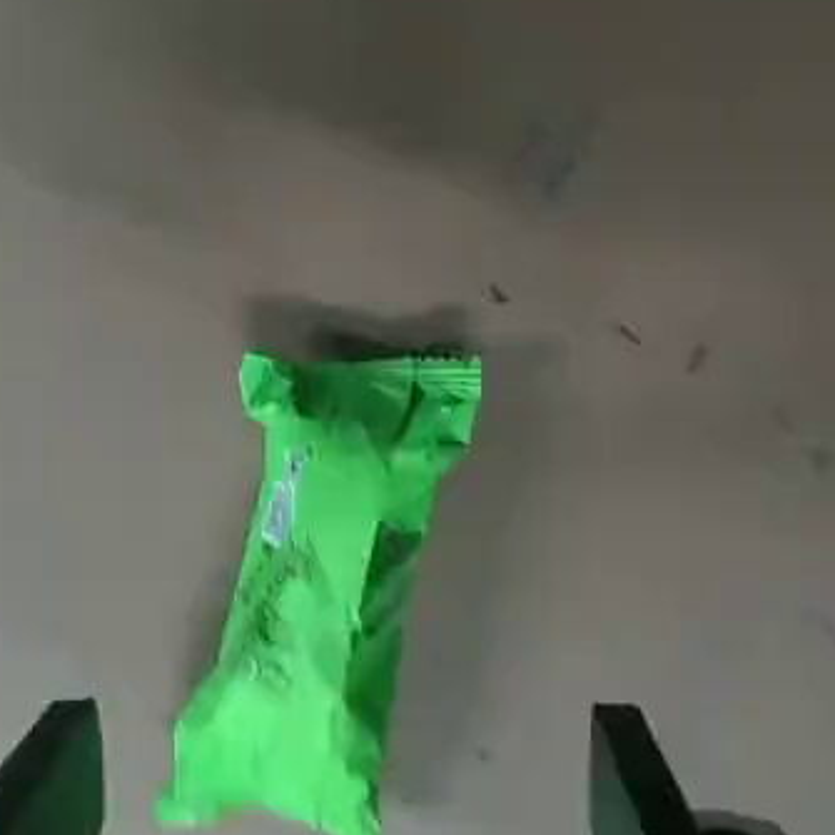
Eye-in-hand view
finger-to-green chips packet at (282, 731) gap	7.4 cm.
